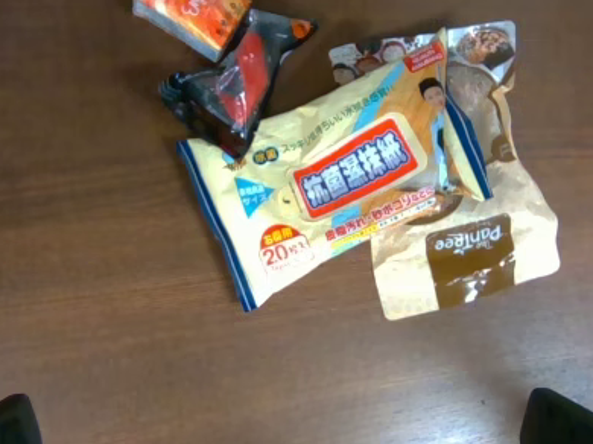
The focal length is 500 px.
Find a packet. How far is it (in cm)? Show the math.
Position in the image: (338, 175)
Endpoints: (212, 228), (450, 124)
Span in pixels = sqrt((450 - 212)^2 + (228 - 124)^2) = 260 px
True span ≈ 18.6 cm
Distance = focal length * true span / span in pixels = 500 * 18.6 / 260 = 35.8 cm
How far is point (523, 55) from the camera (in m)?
0.45
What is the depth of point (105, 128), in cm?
37.1
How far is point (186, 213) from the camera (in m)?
0.38
